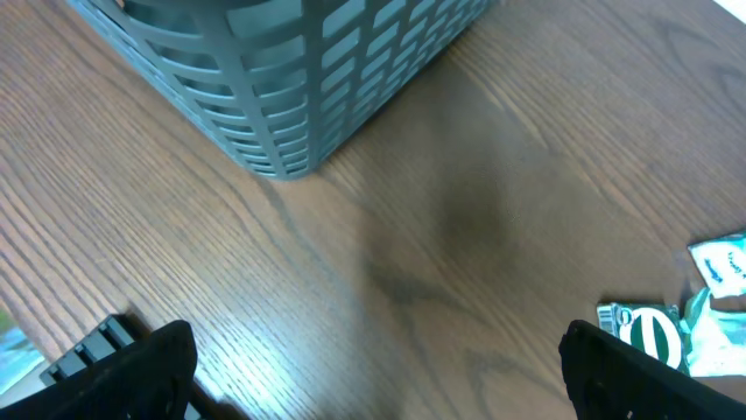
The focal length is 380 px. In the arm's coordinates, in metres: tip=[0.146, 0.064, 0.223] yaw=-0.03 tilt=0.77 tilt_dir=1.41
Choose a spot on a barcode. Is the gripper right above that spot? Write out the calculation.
Barcode: pixel (604, 310)
Going straight down, the gripper lands at: (336, 334)
Error right in the picture ≈ 0.238 m
Error up in the picture ≈ 0.022 m
Picture right, in the arm's axes = (cos(yaw), sin(yaw)) = (cos(-0.03), sin(-0.03)) = (1.000, -0.030)
Picture up, in the arm's axes = (-sin(yaw), cos(yaw)) = (0.030, 1.000)
Move = error right × picture right + error up × picture up = 0.238 × (1.000, -0.030) + 0.022 × (0.030, 1.000) = (0.239, 0.015) m
Goal = tip + move = (0.146, 0.064) + (0.239, 0.015) = (0.385, 0.079) m
Distance to move = √(0.239² + 0.015²) = 0.239 m
Lined up (within 0.02 m)? 0.239 ≥ 0.02, so no
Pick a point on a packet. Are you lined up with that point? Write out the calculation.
Packet: pixel (718, 254)
Going straight down, the gripper lands at: (336, 334)
Error right in the picture ≈ 0.358 m
Error up in the picture ≈ 0.075 m
Picture right, in the arm's axes = (cos(yaw), sin(yaw)) = (cos(-0.03), sin(-0.03)) = (1.000, -0.030)
Picture up, in the arm's axes = (-sin(yaw), cos(yaw)) = (0.030, 1.000)
Move = error right × picture right + error up × picture up = 0.358 × (1.000, -0.030) + 0.075 × (0.030, 1.000) = (0.360, 0.064) m
Goal = tip + move = (0.146, 0.064) + (0.360, 0.064) = (0.506, 0.128) m
Distance to move = √(0.360² + 0.064²) = 0.366 m
Lined up (within 0.02 m)? 0.366 ≥ 0.02, so no
